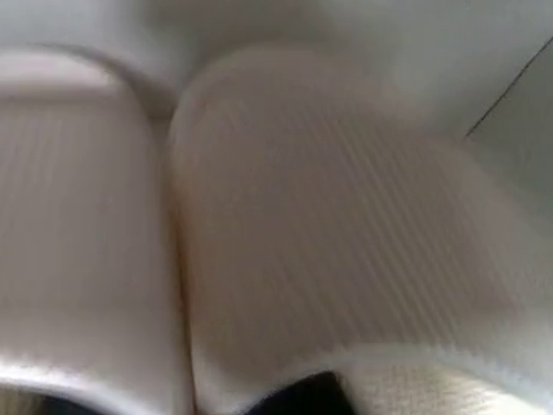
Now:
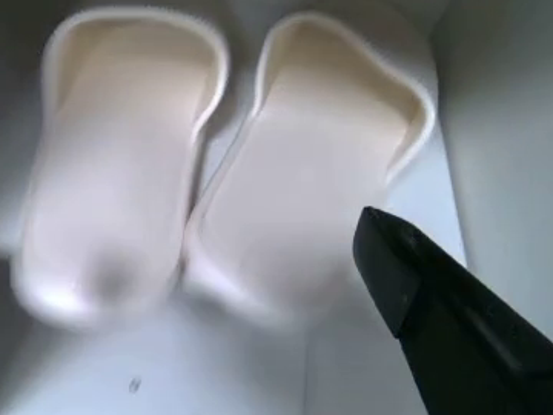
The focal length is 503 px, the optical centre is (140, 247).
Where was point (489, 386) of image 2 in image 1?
on the gripper
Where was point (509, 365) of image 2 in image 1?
on the gripper
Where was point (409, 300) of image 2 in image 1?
on the gripper
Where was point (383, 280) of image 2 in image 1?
on the gripper
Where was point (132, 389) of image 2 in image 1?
out of view
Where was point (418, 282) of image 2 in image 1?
on the gripper
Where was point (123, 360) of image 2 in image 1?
out of view
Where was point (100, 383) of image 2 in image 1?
out of view
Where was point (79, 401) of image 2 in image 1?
out of view
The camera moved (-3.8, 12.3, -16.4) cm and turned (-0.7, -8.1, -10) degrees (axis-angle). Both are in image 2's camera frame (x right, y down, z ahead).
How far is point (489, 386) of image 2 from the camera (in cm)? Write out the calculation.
In image 1: it moves with the camera, so can't triangulate
Depth by eye ≈ 8.2 cm
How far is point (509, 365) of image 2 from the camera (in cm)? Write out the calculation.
In image 1: it moves with the camera, so can't triangulate
Depth by eye ≈ 8.0 cm
